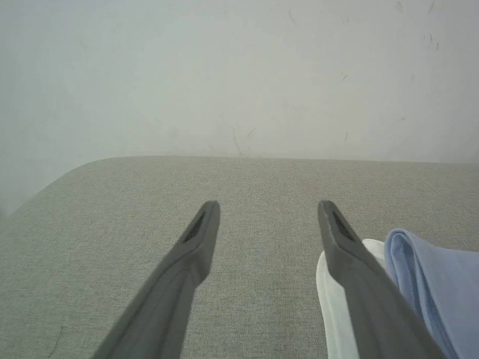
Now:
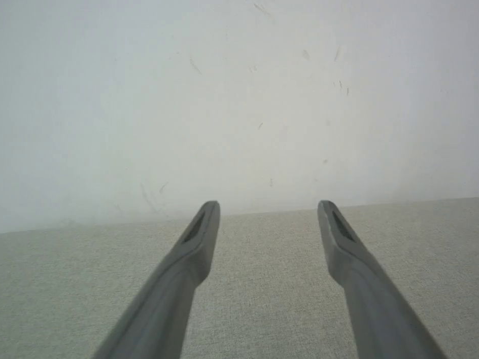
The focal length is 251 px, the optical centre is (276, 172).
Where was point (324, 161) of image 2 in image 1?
[402, 119]
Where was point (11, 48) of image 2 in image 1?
[142, 1]
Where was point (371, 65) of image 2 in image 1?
[466, 19]
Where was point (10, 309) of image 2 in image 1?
[160, 199]
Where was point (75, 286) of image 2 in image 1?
[203, 190]
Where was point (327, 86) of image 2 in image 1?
[416, 41]
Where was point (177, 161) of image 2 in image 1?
[265, 109]
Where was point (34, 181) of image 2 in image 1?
[151, 119]
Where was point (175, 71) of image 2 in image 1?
[273, 23]
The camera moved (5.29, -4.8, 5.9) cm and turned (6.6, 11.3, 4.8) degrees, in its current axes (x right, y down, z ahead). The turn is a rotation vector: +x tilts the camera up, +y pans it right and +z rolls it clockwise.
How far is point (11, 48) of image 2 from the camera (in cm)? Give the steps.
In image 1: (142, 1)
Lens distortion: too large to triangulate
Estimated depth ≈ 35.4 cm
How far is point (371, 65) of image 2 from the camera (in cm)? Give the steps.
In image 1: (466, 19)
Lens distortion: too large to triangulate
Estimated depth ≈ 49.6 cm
